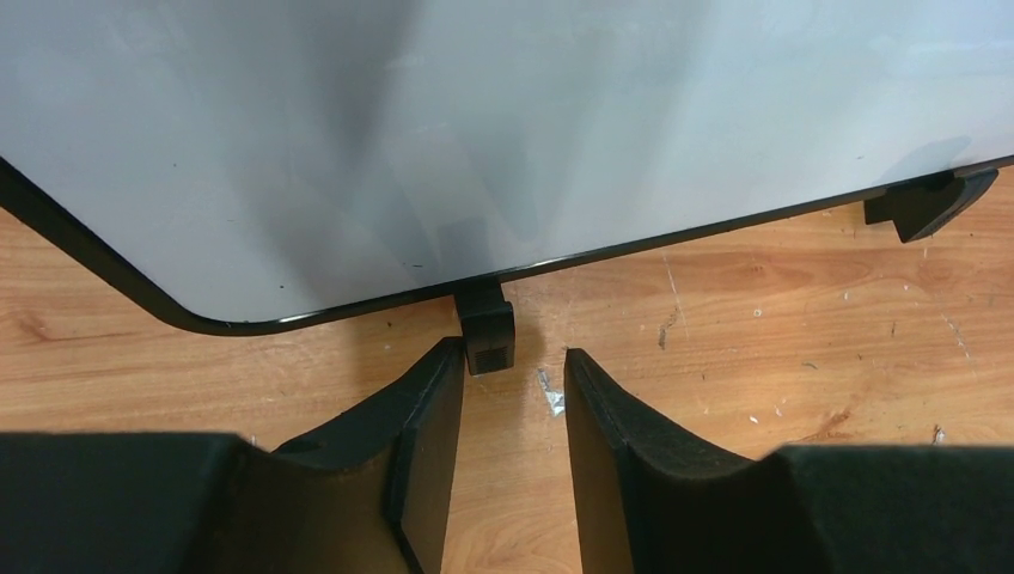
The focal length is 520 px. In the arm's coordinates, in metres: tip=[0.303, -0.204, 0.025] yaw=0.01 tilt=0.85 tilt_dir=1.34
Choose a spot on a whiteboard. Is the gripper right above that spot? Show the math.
Whiteboard: at (322, 154)
Where the gripper would land: (513, 356)
Offset right in the picture ≈ -0.046 m
Offset up in the picture ≈ 0.043 m
Picture right, in the arm's axes = (cos(yaw), sin(yaw)) = (cos(0.01), sin(0.01)) = (1.000, 0.010)
Picture up, in the arm's axes = (-sin(yaw), cos(yaw)) = (-0.010, 1.000)
Move = offset right × picture right + offset up × picture up = -0.046 × (1.000, 0.010) + 0.043 × (-0.010, 1.000) = (-0.046, 0.043) m
Goal = tip + move = (0.303, -0.204) + (-0.046, 0.043) = (0.257, -0.161) m
Length of the move = √((-0.046)² + 0.043²) = 0.063 m
Lined up (within 0.02 m)? 0.063 ≥ 0.02, so no
